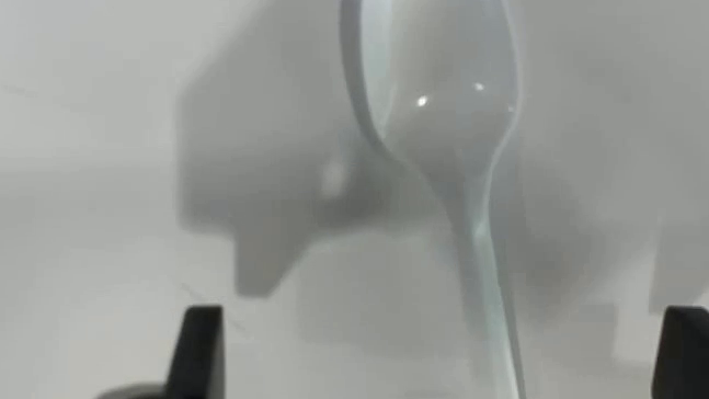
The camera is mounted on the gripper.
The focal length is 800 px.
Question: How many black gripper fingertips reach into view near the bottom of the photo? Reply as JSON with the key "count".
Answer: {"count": 2}

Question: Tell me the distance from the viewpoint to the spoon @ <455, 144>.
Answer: 0.18m

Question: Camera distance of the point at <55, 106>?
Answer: 0.17m

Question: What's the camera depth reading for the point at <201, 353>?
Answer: 0.13m

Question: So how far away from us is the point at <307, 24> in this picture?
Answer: 0.17m

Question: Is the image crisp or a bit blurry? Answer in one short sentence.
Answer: The image is a bit blurry, with soft edges and little fine detail.

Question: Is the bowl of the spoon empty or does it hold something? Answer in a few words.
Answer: It is empty

